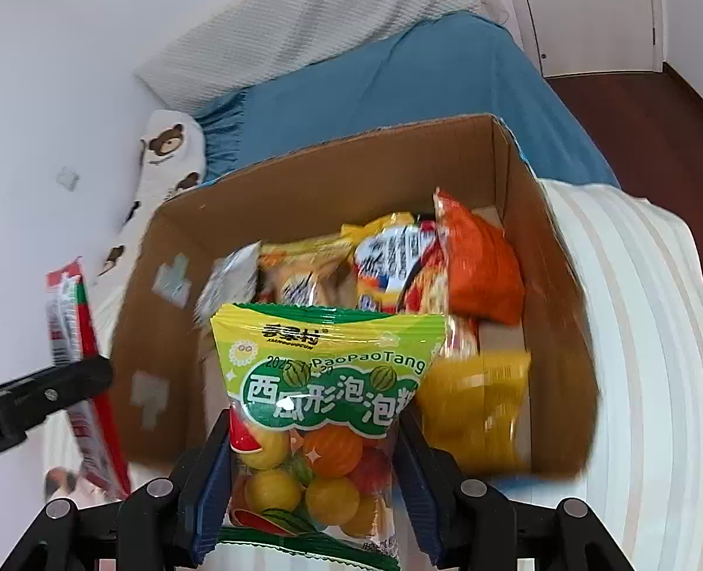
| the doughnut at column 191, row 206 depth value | no doughnut in view |
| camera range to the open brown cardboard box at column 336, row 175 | 281 mm |
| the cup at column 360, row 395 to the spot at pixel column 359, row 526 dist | no cup visible |
